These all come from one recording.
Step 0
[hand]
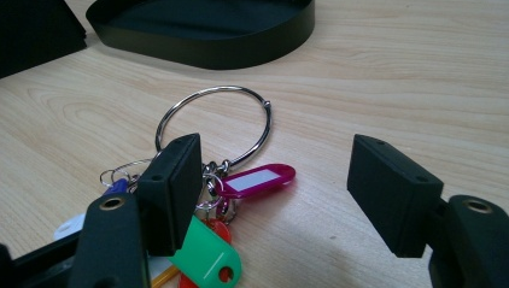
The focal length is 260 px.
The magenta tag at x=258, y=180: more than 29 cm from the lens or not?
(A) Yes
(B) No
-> (B)
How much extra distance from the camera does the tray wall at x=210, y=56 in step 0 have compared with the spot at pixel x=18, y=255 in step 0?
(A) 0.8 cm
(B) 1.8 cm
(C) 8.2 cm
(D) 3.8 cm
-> (C)
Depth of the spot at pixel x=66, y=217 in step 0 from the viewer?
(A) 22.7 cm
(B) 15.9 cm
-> (B)
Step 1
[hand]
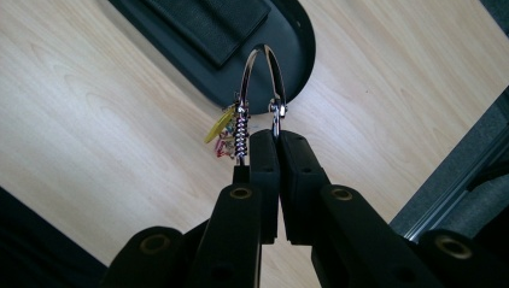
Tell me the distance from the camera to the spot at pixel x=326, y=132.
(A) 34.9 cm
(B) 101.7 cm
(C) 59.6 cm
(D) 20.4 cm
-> (A)
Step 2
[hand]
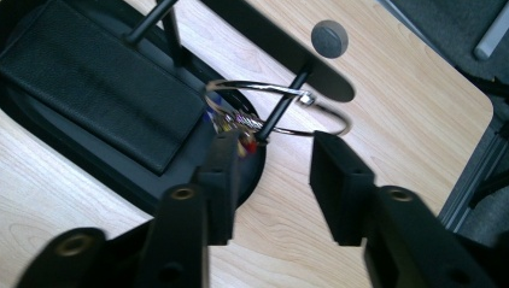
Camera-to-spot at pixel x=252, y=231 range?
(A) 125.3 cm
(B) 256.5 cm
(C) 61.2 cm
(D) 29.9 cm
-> (D)
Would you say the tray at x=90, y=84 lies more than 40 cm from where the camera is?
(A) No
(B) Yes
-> (A)
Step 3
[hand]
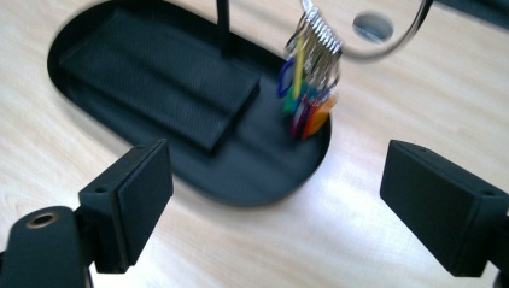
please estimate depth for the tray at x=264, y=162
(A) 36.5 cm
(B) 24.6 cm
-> (B)
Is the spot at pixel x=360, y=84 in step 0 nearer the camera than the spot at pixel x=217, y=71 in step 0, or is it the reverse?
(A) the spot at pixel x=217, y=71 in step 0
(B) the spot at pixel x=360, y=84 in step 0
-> (B)
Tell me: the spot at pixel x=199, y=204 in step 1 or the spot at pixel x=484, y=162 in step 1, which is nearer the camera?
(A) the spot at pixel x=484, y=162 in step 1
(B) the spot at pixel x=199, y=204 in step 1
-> (B)
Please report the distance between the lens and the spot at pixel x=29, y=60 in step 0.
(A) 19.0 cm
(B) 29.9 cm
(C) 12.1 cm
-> (B)
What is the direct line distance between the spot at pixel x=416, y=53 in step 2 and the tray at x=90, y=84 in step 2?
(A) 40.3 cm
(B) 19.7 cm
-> (A)
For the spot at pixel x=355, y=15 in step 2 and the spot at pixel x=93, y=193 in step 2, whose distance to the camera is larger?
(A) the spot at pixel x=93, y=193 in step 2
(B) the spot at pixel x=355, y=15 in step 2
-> (B)
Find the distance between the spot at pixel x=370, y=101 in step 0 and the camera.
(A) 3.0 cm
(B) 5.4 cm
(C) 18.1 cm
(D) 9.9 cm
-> (C)
